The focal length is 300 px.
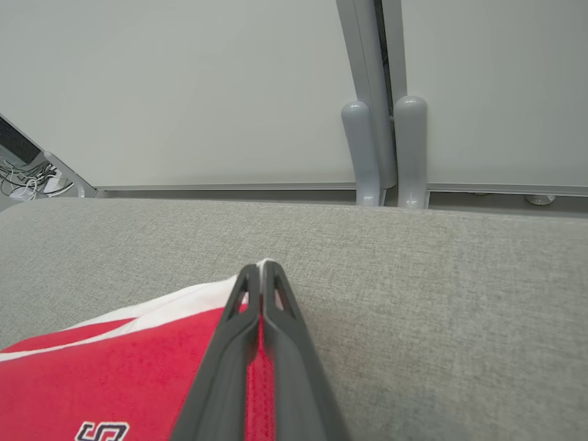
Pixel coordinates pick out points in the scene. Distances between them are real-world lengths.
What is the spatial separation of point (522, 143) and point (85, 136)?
34.05 inches

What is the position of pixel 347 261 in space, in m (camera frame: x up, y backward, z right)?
(-0.021, -0.159, 0.027)

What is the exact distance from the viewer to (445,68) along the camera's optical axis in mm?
363

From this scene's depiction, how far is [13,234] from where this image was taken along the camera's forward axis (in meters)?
0.334

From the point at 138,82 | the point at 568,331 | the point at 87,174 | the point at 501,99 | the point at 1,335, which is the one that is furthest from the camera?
the point at 87,174

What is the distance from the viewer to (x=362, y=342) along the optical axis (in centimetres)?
12.9

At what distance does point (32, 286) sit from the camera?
23.2 centimetres

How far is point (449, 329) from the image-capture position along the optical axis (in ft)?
0.404

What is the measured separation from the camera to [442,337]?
0.121m

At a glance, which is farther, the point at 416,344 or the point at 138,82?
the point at 138,82

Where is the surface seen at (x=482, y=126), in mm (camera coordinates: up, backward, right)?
(113, -399, 226)

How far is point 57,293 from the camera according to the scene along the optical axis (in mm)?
214

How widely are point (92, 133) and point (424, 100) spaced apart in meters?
0.715

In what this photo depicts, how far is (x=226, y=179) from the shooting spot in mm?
672

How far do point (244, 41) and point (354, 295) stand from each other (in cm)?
39.2

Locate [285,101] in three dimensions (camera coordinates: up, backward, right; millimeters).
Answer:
(177, -467, -15)

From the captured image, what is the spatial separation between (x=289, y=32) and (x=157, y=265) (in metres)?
0.330

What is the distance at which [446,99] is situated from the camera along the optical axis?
0.389 metres

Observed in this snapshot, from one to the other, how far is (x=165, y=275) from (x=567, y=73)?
1.370 ft

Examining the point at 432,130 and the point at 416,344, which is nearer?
the point at 416,344

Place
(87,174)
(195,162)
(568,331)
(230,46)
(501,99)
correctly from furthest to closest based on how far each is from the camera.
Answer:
(87,174)
(195,162)
(230,46)
(501,99)
(568,331)

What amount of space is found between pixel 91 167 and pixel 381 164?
774mm

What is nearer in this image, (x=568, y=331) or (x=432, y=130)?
(x=568, y=331)
